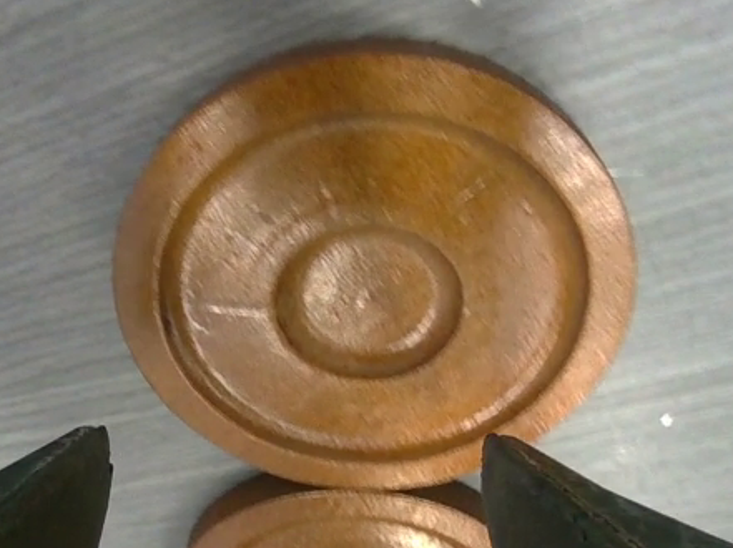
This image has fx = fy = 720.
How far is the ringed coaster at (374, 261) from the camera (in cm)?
15.6
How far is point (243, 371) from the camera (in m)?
0.170
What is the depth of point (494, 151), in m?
0.133
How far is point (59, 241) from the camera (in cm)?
16.0
